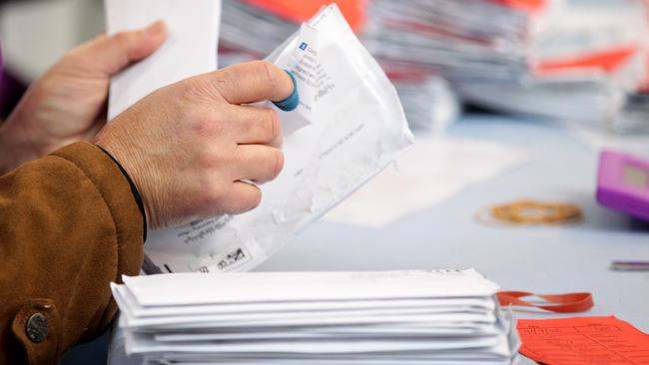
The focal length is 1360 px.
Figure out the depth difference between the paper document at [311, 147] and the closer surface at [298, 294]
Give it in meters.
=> 0.22 meters.
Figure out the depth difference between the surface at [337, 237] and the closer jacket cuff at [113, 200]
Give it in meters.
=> 0.31 meters.
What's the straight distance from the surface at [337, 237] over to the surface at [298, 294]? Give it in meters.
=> Just about 0.41 meters.
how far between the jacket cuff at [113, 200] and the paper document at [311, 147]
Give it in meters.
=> The distance is about 0.19 meters.
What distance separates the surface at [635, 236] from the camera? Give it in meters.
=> 1.35 meters or so.
